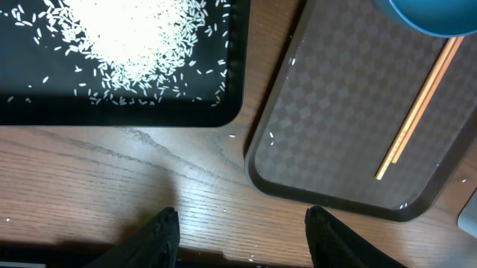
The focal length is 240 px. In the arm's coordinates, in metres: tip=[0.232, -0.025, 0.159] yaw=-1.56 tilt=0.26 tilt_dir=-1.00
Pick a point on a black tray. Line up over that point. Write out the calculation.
Black tray: pixel (30, 62)
Where the gripper would land: (206, 124)
Offset right in the image ≈ -0.145 m
Offset up in the image ≈ 0.054 m
Image right, in the arm's axes = (cos(yaw), sin(yaw)) = (cos(-1.56), sin(-1.56)) = (0.011, -1.000)
Image up, in the arm's axes = (-sin(yaw), cos(yaw)) = (1.000, 0.011)
Move = offset right × image right + offset up × image up = -0.145 × (0.011, -1.000) + 0.054 × (1.000, 0.011) = (0.052, 0.146) m
Goal = tip + move = (0.232, -0.025) + (0.052, 0.146) = (0.284, 0.121) m
Distance to move = √(0.052² + 0.146²) = 0.155 m
Lined up already (within 0.02 m)? 0.155 ≥ 0.02, so no
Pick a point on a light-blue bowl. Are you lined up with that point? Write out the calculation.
Light-blue bowl: pixel (443, 18)
Where the gripper would land: (206, 124)
Offset right in the image ≈ 0.241 m
Offset up in the image ≈ 0.100 m
Image right, in the arm's axes = (cos(yaw), sin(yaw)) = (cos(-1.56), sin(-1.56)) = (0.011, -1.000)
Image up, in the arm's axes = (-sin(yaw), cos(yaw)) = (1.000, 0.011)
Move = offset right × image right + offset up × image up = 0.241 × (0.011, -1.000) + 0.100 × (1.000, 0.011) = (0.103, -0.240) m
Goal = tip + move = (0.232, -0.025) + (0.103, -0.240) = (0.335, -0.265) m
Distance to move = √(0.103² + (-0.240)²) = 0.261 m
Lined up (within 0.02 m)? 0.261 ≥ 0.02, so no
